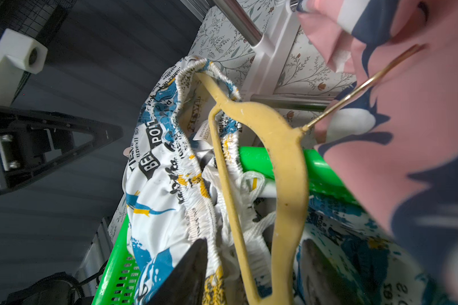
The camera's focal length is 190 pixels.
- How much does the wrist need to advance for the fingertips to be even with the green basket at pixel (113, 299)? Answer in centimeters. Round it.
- 6 cm
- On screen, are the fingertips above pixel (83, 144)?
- no
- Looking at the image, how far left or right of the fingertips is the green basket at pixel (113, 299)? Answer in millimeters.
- 175 mm left
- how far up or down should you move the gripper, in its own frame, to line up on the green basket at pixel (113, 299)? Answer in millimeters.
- 178 mm down
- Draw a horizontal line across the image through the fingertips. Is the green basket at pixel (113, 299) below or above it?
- below
